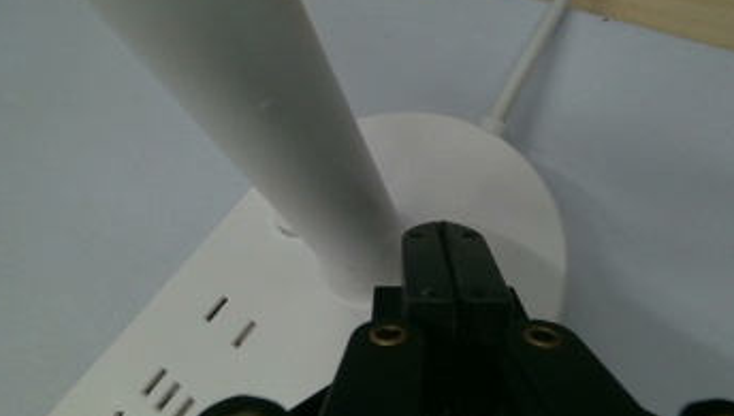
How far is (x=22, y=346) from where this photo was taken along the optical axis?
0.602 feet

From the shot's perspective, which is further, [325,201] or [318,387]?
[318,387]

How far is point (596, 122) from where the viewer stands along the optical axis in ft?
0.52

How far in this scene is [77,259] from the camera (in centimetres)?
19.8

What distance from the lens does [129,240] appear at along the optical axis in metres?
0.20

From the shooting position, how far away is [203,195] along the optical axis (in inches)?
7.66

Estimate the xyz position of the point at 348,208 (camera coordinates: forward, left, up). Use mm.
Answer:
(91, 3, 0)

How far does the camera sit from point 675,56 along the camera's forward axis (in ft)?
0.53

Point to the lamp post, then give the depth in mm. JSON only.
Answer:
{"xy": [250, 109], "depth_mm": 65}

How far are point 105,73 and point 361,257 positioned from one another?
237mm

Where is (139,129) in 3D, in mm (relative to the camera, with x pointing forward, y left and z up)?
(228, 108, 37)

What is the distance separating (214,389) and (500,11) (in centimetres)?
18.0

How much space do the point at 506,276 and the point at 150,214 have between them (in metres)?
0.15

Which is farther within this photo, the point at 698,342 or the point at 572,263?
the point at 572,263

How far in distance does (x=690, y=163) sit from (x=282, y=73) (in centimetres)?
13.7

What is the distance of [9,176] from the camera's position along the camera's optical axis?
24.0 cm

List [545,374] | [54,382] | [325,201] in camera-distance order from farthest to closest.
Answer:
1. [54,382]
2. [325,201]
3. [545,374]

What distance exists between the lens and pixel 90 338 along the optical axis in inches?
6.93
